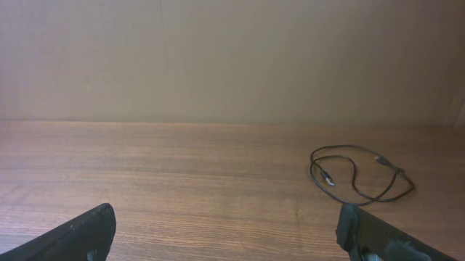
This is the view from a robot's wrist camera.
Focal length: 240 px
Input: Tell me the along-axis distance from the gripper's tips to the small plug near (327, 177). A rough figure will do.
Output: 272 millimetres
Input: If you want to line up with the small plug near (327, 177), is it a left or a right move?
Output: Right
